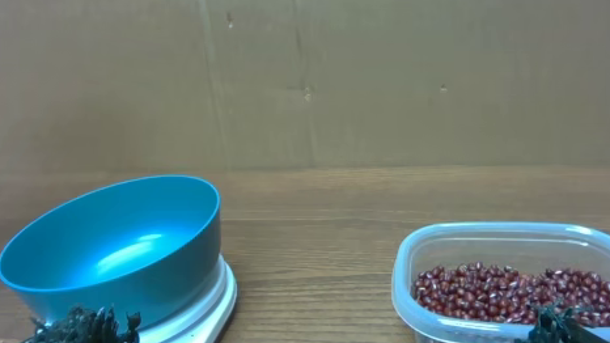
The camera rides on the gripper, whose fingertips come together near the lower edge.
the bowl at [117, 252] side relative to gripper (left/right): Left
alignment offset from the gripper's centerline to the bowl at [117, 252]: Left: 20.2cm / down: 16.1cm
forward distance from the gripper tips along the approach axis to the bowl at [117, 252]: 26.8cm
